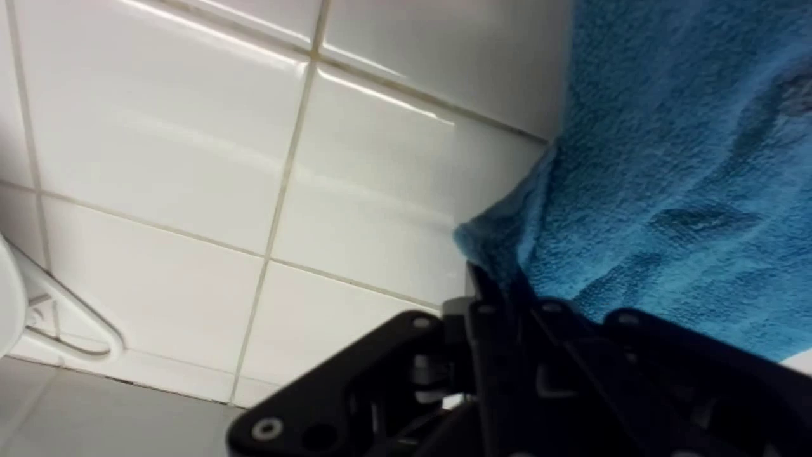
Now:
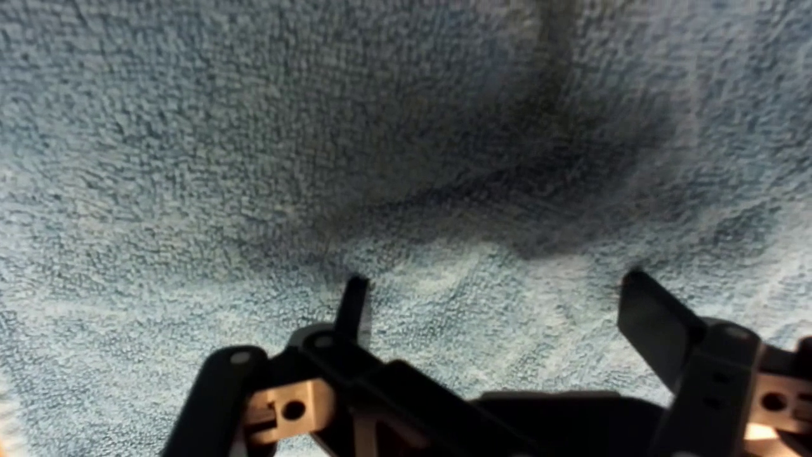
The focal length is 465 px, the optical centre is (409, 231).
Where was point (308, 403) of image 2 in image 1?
moved
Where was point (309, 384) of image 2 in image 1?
moved
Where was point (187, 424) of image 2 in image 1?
on the gripper
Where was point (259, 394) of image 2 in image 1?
on the gripper
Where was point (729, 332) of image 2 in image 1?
on the gripper
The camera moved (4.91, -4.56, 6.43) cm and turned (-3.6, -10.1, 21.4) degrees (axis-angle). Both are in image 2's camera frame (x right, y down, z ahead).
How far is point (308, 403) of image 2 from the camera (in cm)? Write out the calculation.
Match in image 1: it moved, so can't triangulate
Depth: about 11.6 cm
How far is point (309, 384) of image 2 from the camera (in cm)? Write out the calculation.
Match in image 1: it moved, so can't triangulate
Depth: about 11.3 cm
